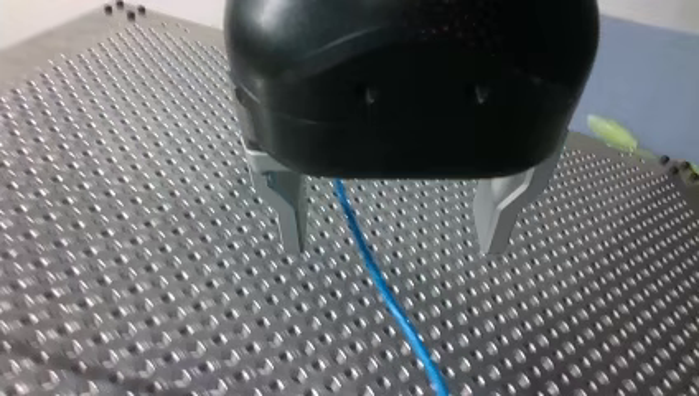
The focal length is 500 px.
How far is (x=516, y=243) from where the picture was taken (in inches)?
17.65

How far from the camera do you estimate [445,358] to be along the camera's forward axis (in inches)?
12.74

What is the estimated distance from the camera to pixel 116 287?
0.306 m

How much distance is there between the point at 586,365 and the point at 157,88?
463 mm

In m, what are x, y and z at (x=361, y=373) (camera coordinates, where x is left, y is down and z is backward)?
(-0.005, 0.098, -0.299)

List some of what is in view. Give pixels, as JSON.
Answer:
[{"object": "blue cable", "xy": [388, 297]}]

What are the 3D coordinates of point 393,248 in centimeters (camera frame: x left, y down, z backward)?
(-3.2, 3.1, -40.0)

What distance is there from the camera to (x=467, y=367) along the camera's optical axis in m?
0.325

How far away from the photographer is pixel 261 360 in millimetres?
289

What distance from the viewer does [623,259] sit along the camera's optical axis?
470mm

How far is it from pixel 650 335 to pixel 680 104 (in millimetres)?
614

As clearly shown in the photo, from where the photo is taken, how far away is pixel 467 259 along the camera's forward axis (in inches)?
16.50

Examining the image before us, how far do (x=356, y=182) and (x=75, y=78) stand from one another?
29.6cm

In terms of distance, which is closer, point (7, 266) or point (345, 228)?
point (7, 266)

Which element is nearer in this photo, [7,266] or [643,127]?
[7,266]

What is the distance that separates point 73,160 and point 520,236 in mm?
383

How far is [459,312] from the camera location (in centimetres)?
36.1

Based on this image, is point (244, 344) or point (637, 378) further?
point (637, 378)
